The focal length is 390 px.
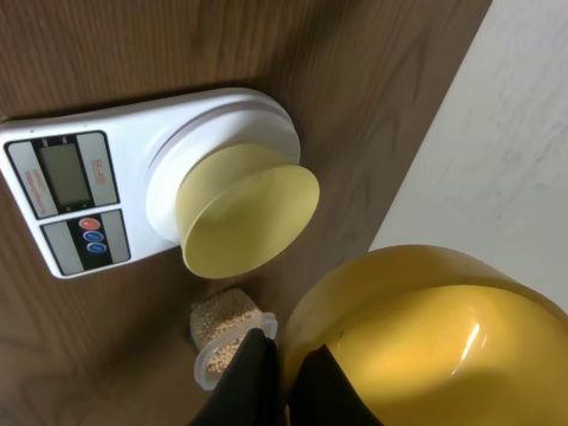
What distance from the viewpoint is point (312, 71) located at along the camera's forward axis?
33.2 centimetres

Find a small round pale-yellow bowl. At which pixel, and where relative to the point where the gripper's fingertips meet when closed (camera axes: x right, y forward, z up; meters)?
(249, 213), offset (-0.028, 0.233, 0.033)

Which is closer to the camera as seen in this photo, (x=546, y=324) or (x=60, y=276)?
(x=546, y=324)

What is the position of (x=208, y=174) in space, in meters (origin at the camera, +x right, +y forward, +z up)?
(-0.052, 0.268, 0.027)

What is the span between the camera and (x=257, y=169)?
0.260m

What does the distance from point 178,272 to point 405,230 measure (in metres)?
0.397

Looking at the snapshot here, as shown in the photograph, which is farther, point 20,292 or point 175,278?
point 175,278

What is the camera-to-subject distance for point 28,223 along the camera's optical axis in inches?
10.39

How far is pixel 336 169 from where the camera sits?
0.470m

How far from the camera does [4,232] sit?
27.4 cm

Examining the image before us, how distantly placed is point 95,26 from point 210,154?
0.105 metres

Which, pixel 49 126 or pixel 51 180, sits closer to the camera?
pixel 49 126

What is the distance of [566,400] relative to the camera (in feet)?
0.320

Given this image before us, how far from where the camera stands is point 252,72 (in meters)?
0.297

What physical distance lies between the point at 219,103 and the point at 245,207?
3.52 inches

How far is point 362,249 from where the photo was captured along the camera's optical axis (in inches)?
28.57

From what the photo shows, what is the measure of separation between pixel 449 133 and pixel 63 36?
0.464 meters

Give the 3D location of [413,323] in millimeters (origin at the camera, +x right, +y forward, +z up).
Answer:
(36, 106, -30)
